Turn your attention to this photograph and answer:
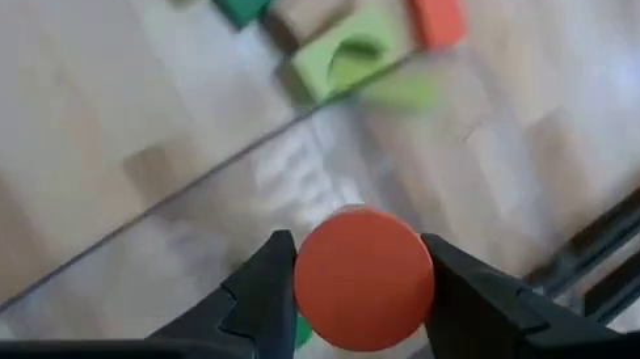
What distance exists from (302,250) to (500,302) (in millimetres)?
39

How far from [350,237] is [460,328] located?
0.089 feet

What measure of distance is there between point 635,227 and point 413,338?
219 mm

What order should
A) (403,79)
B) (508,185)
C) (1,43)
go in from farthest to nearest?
1. (508,185)
2. (403,79)
3. (1,43)

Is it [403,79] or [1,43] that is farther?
[403,79]

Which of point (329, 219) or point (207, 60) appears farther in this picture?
point (207, 60)

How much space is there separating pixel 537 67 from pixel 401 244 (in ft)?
0.988

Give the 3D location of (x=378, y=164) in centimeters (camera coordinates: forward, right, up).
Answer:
(29.0, 3.9, 1.0)

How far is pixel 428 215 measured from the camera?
30.8cm

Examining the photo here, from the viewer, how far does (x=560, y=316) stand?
64 mm

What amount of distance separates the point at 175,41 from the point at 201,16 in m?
0.021

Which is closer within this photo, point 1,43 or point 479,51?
point 1,43

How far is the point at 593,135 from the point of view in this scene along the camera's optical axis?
358mm

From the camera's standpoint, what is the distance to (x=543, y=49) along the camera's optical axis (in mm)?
330

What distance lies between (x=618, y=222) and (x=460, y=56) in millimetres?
202

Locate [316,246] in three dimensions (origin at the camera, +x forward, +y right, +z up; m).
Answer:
(0.089, -0.001, -0.014)

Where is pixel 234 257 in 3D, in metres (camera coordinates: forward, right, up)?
(0.261, -0.052, -0.048)

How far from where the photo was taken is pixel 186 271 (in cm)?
25.2

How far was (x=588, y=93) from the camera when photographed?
1.152 ft

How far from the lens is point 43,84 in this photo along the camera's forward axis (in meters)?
0.217

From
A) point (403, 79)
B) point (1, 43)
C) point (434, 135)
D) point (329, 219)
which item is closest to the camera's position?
point (329, 219)

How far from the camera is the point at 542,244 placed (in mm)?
351

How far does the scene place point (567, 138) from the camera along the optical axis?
0.348 m
